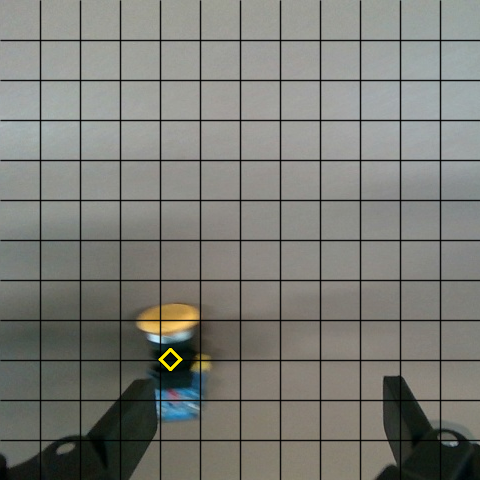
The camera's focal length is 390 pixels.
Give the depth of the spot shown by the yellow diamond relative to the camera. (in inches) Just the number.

10.9

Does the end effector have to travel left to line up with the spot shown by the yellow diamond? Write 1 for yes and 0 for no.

1

